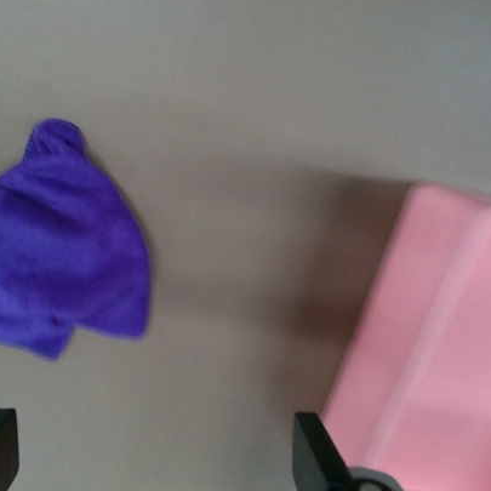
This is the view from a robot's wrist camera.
gripper-frame in-plane TCP move to the purple cloth at column 16, row 261:
0.109 m left and 0.033 m up
the pink bin at column 452, row 400 lateral displacement relative to the gripper:
0.247 m right
the pink bin at column 452, row 400 depth:
0.416 m
the purple cloth at column 16, row 261 distance along gripper axis:
0.168 m
